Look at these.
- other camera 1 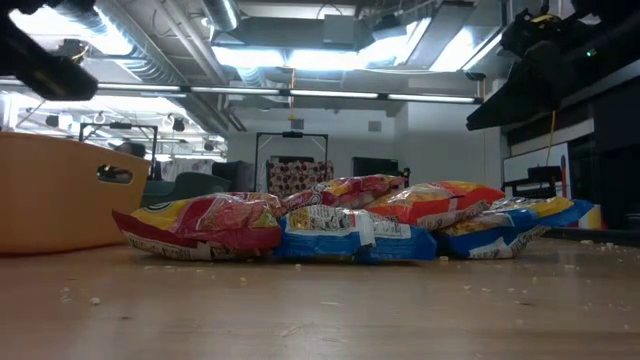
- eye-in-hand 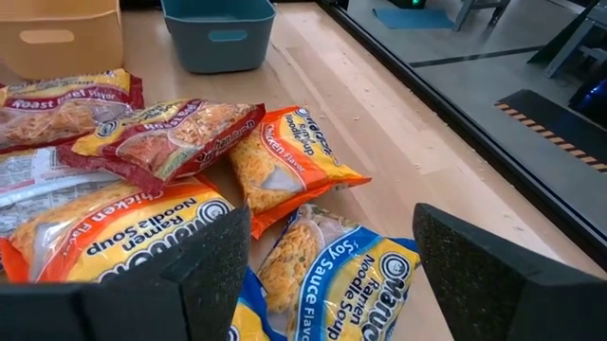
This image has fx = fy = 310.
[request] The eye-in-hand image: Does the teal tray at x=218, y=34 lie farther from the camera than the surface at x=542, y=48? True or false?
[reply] false
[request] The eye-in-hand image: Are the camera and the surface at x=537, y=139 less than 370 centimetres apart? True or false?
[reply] true
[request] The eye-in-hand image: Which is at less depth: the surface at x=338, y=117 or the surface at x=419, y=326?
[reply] surface at x=419, y=326
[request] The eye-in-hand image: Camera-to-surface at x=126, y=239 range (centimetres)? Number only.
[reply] 18.5
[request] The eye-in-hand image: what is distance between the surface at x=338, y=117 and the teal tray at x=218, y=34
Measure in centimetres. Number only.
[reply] 18.3
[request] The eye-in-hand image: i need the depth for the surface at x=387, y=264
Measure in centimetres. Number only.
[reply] 22.1
